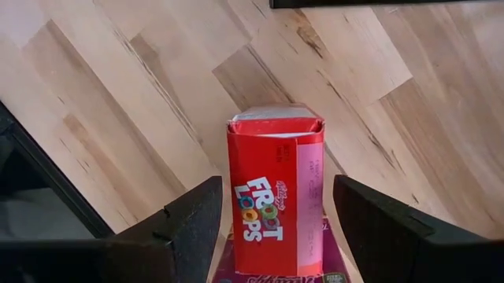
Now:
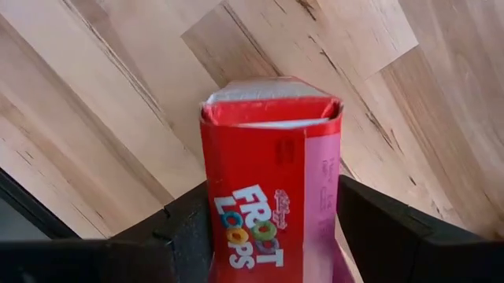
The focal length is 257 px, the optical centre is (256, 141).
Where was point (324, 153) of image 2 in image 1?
[311, 156]
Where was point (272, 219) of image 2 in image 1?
[274, 203]
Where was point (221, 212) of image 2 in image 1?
[239, 197]
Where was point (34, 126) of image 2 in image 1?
[93, 140]
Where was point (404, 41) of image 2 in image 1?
[399, 74]
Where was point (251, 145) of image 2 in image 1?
[261, 152]
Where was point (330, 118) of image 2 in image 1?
[315, 132]
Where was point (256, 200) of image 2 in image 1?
[263, 188]
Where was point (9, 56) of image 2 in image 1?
[81, 87]
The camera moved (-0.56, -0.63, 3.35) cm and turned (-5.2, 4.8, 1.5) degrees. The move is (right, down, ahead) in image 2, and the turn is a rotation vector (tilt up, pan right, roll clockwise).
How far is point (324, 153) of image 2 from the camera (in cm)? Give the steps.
Same point in image 1: (311, 156)
Lens distortion: small
With the camera's turn undone = (311, 156) rotated by (5.2, -4.8, -1.5) degrees = (289, 131)
Shift in x = 289 - 324 = -35 px
Pixels from centre = 289 - 256 = 33 px
Depth = (focal length * move right - pixels from centre * move ahead) / shift = (257 * (-0.56) - 33 * 3.35) / (-35) = (-143.92 - 110.55) / (-35) = -254.47 / (-35) = 7.3 cm
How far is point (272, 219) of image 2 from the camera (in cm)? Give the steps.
Same point in image 1: (274, 203)
Lens distortion: small
With the camera's turn undone = (274, 203) rotated by (5.2, -4.8, -1.5) degrees = (254, 178)
Shift in y = 178 - 219 = -41 px
Pixels from centre = 178 - 141 = 37 px
Depth = (focal length * move down - pixels from centre * move ahead) / shift = (257 * (-0.63) - 37 * 3.35) / (-41) = (-161.91 - 123.95) / (-41) = -285.86 / (-41) = 7.0 cm
